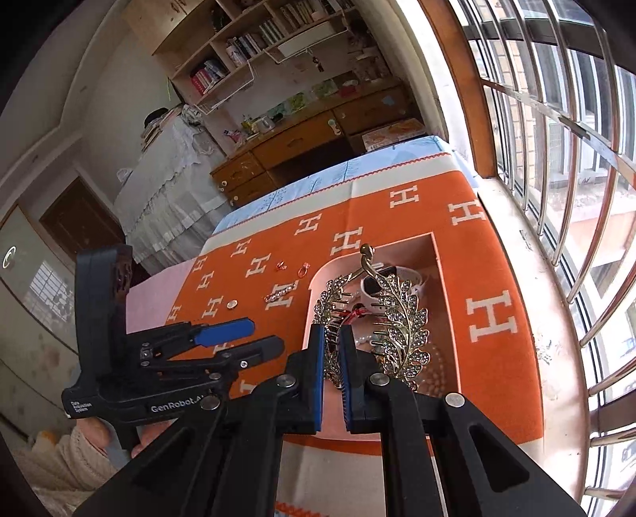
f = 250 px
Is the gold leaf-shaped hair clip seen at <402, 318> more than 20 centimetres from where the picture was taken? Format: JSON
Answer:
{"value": false}
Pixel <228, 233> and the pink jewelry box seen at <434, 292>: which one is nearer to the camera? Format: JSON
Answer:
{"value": "pink jewelry box seen at <434, 292>"}
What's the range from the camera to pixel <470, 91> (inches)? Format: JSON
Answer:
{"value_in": 21.1}
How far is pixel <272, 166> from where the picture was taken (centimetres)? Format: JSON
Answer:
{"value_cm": 123.2}
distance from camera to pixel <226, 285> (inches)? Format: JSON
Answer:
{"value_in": 17.5}
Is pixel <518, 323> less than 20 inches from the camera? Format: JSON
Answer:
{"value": true}
